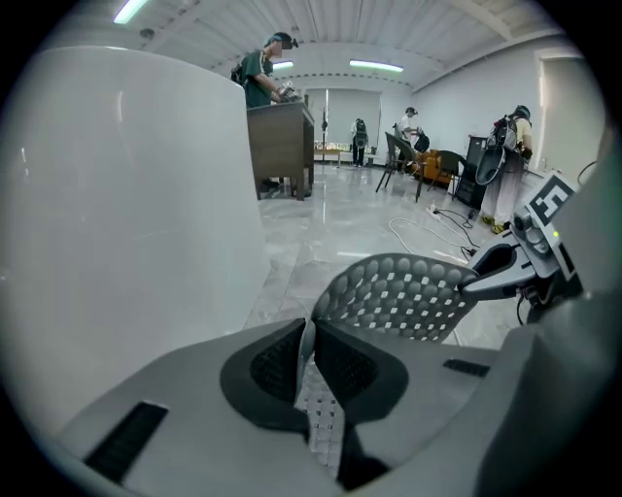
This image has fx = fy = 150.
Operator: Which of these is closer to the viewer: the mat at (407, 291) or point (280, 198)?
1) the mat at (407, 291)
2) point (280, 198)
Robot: 1
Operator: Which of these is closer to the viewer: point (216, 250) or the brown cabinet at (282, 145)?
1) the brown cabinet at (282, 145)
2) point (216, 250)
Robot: 2
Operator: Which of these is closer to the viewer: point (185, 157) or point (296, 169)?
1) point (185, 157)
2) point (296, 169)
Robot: 1
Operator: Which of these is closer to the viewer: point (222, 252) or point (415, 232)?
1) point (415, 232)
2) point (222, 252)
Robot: 2
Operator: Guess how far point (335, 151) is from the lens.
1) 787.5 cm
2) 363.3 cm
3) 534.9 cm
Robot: 2
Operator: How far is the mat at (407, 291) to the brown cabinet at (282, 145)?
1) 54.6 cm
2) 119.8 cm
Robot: 2
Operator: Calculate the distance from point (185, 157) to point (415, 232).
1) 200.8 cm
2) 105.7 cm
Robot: 2
